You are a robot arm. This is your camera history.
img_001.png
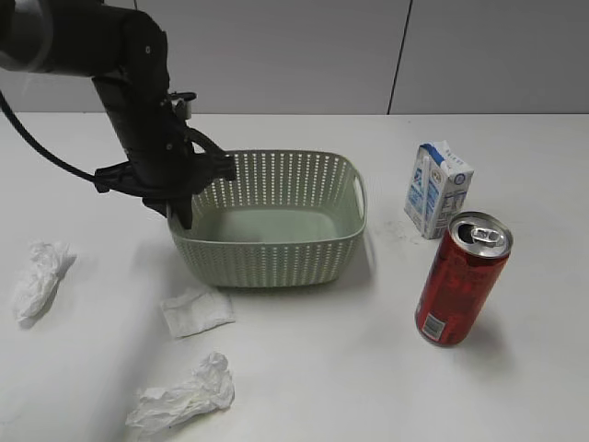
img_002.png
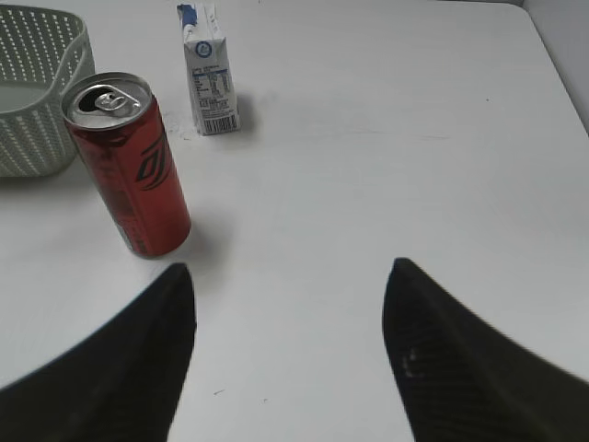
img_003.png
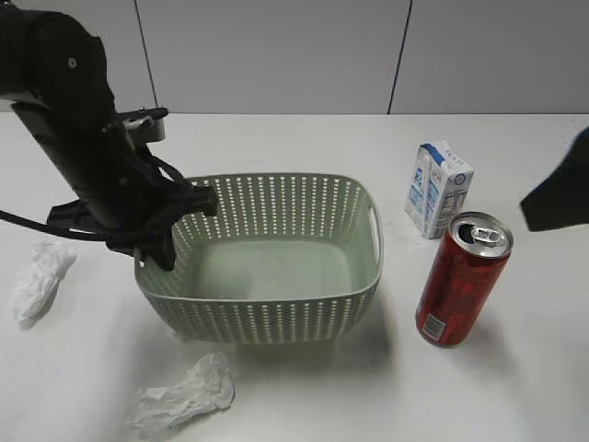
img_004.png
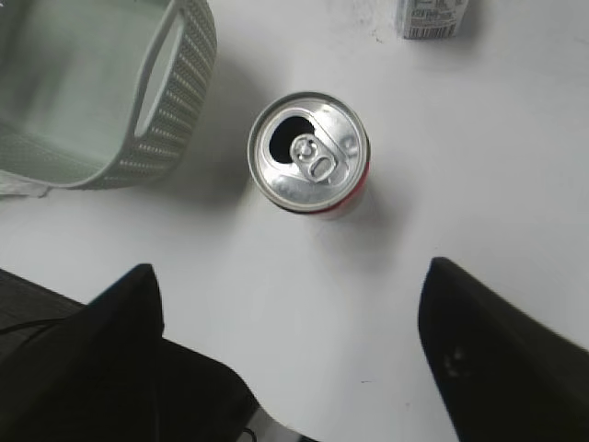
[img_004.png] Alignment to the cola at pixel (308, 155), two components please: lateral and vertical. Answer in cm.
Right by 0.8 cm / up by 1.4 cm.
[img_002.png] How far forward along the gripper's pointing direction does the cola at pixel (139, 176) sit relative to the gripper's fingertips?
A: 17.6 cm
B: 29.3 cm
A
